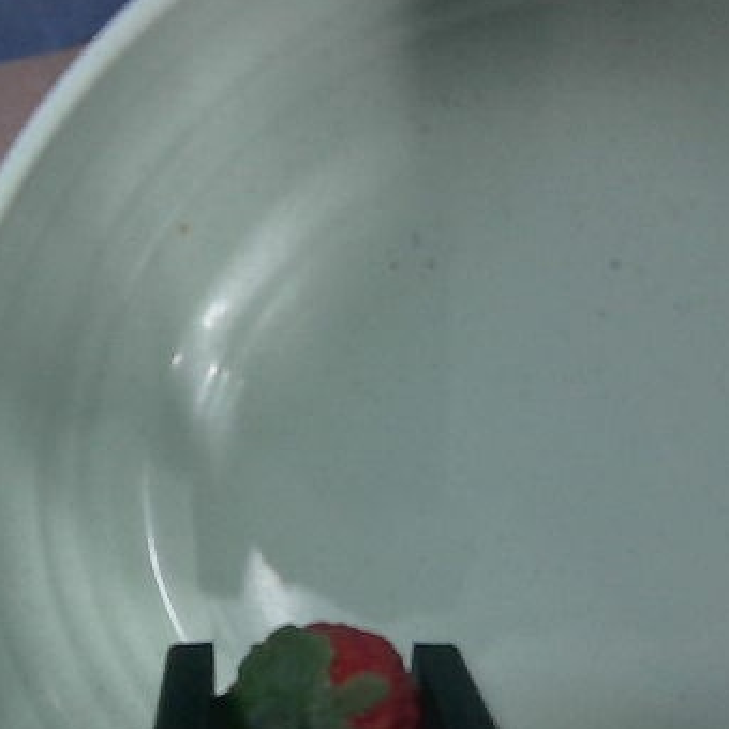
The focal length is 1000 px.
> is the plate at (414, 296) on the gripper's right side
yes
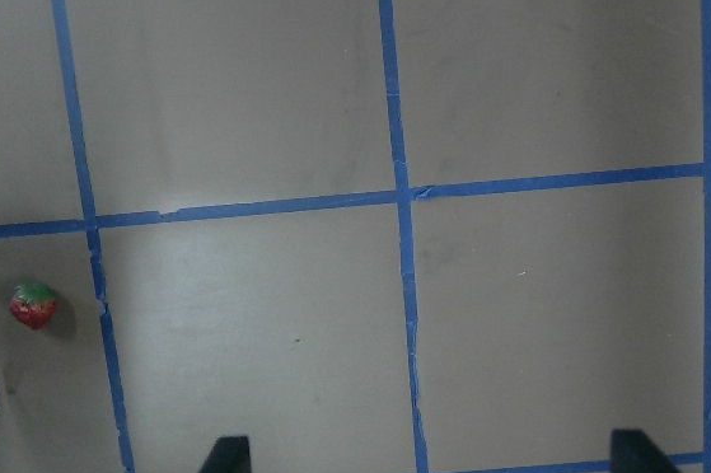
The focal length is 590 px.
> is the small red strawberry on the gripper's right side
no
